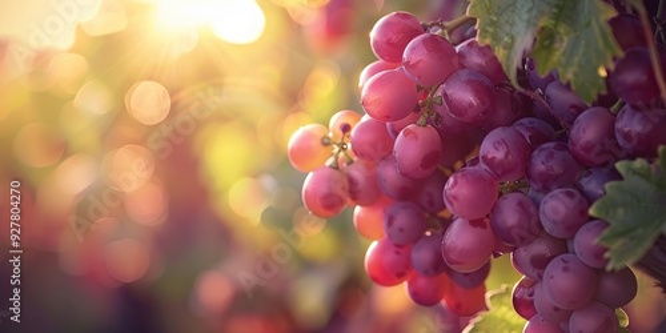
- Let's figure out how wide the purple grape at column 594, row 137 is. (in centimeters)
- 2.0 centimetres
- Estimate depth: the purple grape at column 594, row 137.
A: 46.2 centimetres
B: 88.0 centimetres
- A: 46.2 centimetres
